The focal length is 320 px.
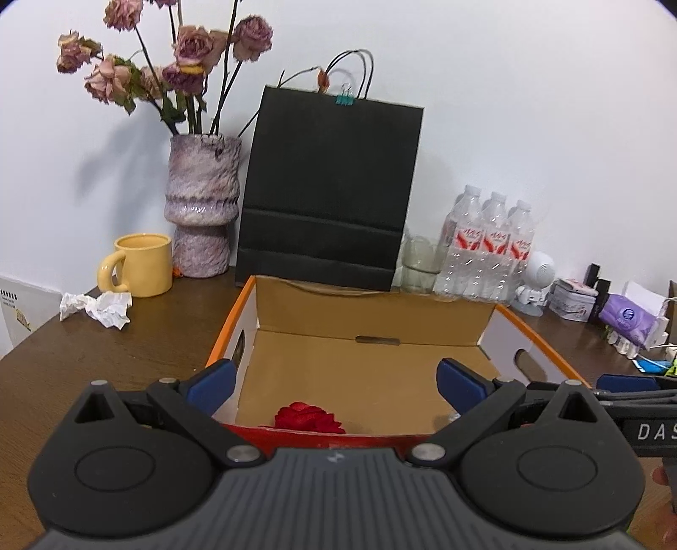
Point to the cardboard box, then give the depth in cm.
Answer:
[372,309], 38.4 cm

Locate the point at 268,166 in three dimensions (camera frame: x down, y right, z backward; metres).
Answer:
(-0.176, -0.104, -0.447)

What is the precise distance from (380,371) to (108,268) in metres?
0.374

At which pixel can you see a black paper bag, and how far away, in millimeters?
[326, 191], 463 millimeters

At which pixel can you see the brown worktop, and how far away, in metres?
(106,364), 0.258 metres

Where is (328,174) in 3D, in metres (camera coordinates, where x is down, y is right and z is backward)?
(-0.164, -0.013, -0.455)

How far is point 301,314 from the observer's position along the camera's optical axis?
1.244 feet

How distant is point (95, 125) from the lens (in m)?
0.488

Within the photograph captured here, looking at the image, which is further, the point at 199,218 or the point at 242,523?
the point at 199,218

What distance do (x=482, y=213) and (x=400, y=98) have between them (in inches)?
10.61

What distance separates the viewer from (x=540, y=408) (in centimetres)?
8.0

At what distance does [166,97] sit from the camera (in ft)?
1.246

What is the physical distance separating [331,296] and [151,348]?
0.219 m

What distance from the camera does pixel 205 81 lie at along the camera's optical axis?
345 millimetres

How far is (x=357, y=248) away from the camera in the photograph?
1.606 ft

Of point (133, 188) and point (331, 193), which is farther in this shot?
point (133, 188)

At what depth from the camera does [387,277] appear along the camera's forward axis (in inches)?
19.86

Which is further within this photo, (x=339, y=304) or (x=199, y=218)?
(x=199, y=218)

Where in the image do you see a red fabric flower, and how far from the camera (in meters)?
(309, 418), 0.195 meters

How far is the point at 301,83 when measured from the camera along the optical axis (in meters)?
0.482

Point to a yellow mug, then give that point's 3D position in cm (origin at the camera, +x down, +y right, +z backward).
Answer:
(142, 271), at (-1.7, -27.8, -39.1)

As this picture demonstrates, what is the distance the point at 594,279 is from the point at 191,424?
2.923 ft
